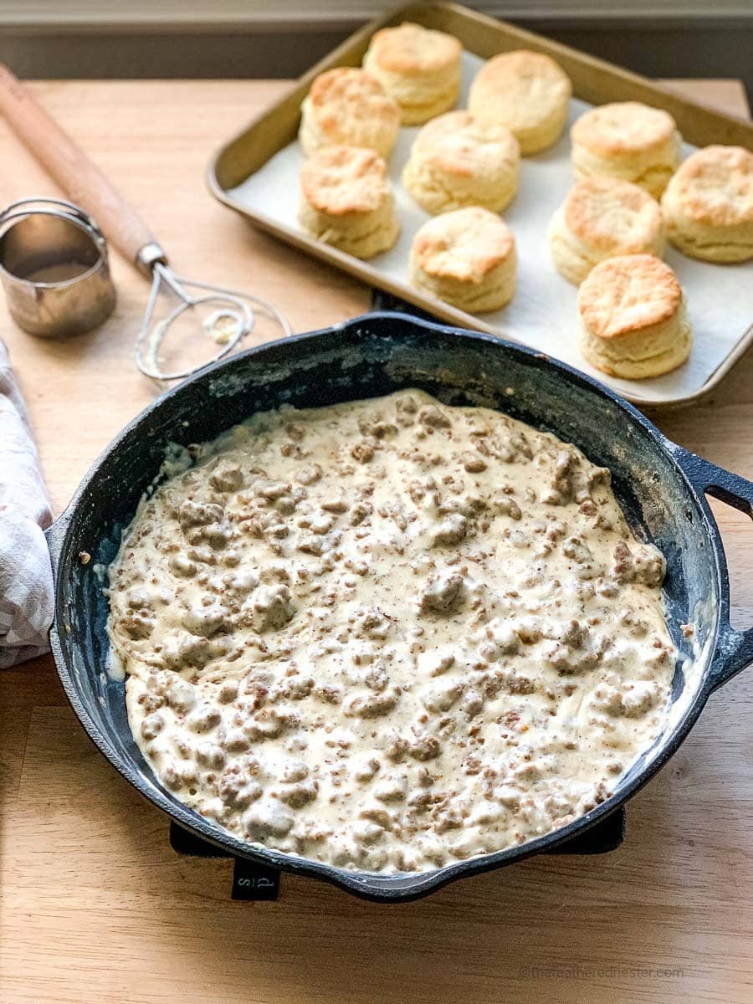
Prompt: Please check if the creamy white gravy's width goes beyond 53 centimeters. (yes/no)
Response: no

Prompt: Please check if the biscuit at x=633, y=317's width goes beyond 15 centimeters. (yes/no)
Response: no

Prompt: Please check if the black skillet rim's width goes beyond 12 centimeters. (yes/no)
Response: yes

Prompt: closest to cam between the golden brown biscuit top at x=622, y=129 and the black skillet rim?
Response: the black skillet rim

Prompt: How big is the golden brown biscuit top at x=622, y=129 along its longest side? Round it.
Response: approx. 6 centimeters

